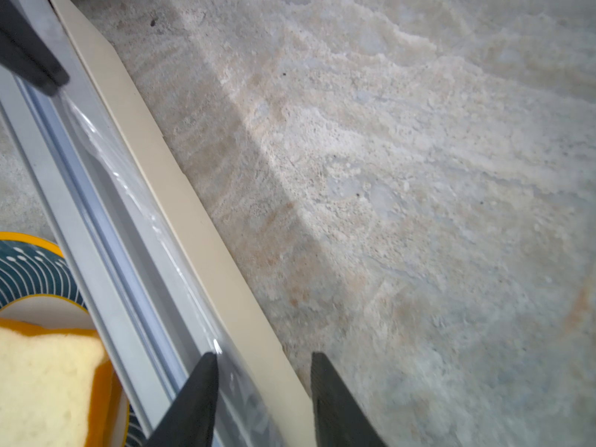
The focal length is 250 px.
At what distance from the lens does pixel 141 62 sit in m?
0.168

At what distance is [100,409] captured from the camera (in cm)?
12.5

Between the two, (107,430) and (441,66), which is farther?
(441,66)

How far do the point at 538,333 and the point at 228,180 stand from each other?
0.195 meters

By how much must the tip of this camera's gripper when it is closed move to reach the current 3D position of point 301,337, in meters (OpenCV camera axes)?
(0.011, 0.015, 0.060)

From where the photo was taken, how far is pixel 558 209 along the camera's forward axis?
0.512 ft

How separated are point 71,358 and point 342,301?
152 mm

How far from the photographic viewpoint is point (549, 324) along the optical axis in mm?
153

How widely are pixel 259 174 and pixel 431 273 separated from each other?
117mm

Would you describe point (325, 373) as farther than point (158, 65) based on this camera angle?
No

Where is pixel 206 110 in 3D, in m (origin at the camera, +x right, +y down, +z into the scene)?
(-0.063, -0.072, 0.165)

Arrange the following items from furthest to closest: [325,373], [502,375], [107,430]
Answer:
[502,375] → [107,430] → [325,373]

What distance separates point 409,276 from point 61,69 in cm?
17.9

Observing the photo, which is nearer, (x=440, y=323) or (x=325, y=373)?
(x=325, y=373)

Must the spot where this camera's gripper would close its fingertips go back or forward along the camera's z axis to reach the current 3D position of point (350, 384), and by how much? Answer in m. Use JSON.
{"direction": "forward", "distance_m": 0.058}

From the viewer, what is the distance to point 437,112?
161 mm

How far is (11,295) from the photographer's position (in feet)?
0.496

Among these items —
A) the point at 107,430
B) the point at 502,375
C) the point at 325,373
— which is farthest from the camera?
the point at 502,375

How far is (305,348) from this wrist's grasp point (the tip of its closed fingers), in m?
0.064

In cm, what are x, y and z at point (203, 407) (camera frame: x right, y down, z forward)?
(-2.5, 4.5, 6.4)

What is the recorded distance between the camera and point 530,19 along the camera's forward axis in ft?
0.534

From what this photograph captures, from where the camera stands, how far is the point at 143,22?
0.557ft

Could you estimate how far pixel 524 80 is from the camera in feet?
0.527

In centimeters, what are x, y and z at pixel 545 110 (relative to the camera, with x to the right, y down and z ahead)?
(13.9, -6.0, 15.9)

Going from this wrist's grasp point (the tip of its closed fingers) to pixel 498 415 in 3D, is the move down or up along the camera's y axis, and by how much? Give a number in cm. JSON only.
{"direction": "down", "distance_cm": 4.7}

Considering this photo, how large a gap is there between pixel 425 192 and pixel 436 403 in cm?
11.2

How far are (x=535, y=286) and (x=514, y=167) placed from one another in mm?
63
